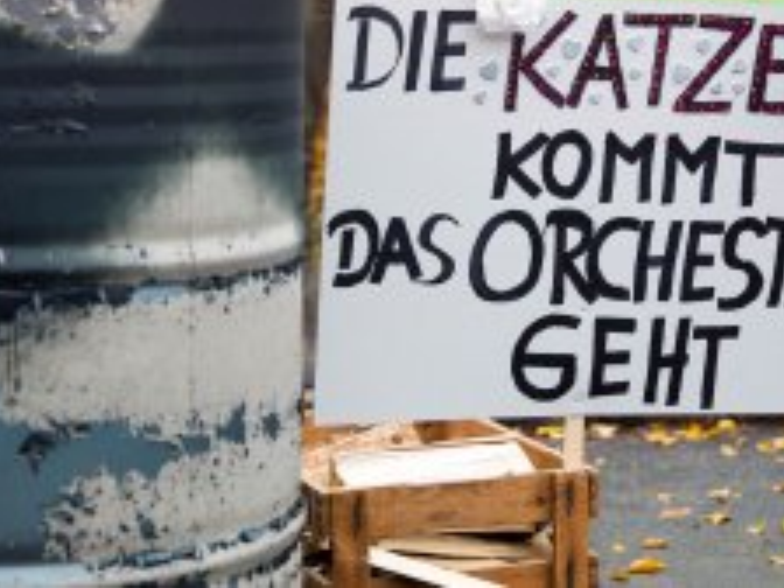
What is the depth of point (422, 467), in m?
5.064
